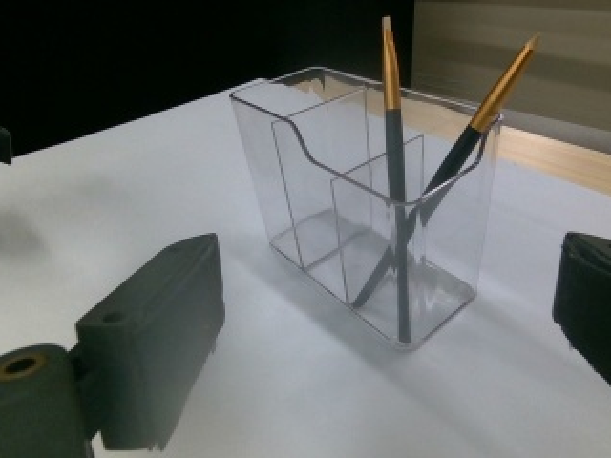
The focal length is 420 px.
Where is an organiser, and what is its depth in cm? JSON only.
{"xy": [310, 113], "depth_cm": 20.4}
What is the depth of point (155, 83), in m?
1.103
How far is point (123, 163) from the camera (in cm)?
39.2
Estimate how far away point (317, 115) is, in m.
0.208
